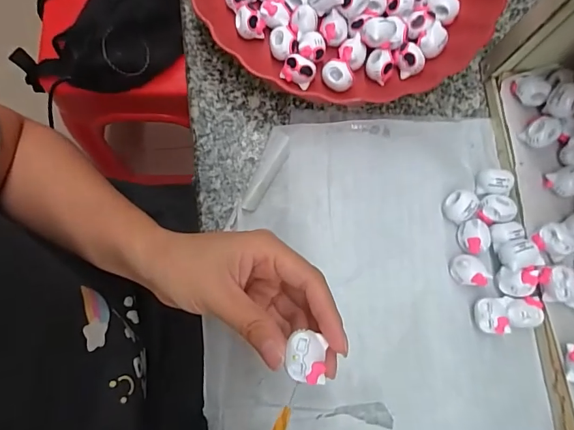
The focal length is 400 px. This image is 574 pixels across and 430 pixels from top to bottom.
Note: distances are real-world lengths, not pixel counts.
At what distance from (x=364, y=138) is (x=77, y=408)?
0.27 meters

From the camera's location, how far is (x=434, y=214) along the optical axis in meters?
0.31

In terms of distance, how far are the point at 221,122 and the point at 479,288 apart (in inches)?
9.35

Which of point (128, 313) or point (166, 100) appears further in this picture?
point (166, 100)

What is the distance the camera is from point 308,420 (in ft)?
0.92

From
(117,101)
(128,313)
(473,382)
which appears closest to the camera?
(473,382)

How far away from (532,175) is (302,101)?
186 mm

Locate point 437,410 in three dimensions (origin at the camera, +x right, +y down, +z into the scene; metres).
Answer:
(0.106, 0.138, 0.285)

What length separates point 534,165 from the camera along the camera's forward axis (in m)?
0.31

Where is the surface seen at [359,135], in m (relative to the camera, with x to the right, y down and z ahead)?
(0.057, -0.063, 0.318)

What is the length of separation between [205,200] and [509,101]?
0.824ft

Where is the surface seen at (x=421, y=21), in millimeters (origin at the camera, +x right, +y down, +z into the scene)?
(107, -155, 324)

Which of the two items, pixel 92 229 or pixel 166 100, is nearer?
pixel 92 229

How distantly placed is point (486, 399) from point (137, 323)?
0.27 meters

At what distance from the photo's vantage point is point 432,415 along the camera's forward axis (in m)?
0.28

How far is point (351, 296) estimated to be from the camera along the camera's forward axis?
29.6 cm

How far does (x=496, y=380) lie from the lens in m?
0.29

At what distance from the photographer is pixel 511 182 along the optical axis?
0.30 m

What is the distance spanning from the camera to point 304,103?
0.33 m

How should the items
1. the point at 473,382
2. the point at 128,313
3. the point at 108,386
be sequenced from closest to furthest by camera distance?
the point at 108,386, the point at 473,382, the point at 128,313

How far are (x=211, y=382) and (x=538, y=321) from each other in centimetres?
23.5

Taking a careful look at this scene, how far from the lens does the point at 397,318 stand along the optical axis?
29.5 centimetres

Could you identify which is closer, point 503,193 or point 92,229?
point 92,229
